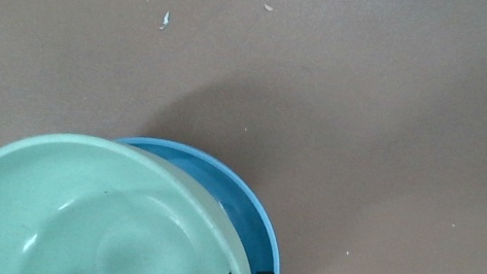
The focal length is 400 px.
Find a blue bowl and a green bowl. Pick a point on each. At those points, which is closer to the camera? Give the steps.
Blue bowl: pixel (246, 213), depth ≈ 22.9 cm
Green bowl: pixel (80, 249), depth ≈ 19.7 cm
Compare the depths: 19.7 < 22.9
Closer to the camera: green bowl
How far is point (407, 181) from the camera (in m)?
0.243
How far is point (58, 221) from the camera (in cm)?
18.9
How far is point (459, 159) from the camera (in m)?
0.241
